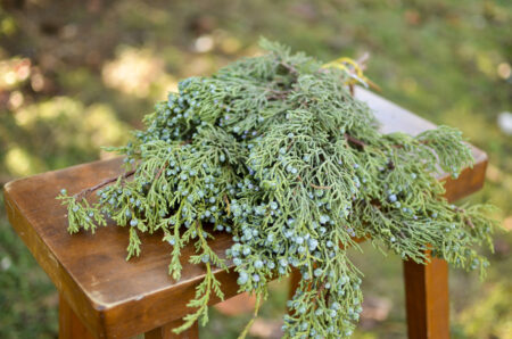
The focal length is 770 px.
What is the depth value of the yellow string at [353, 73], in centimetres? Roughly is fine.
Around 93 cm

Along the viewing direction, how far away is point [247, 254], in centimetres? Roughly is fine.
Around 71 cm

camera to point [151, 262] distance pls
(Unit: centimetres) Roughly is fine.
Around 74 cm

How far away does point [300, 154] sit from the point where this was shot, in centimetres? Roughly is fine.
Around 75 cm

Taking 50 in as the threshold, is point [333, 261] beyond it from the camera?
No

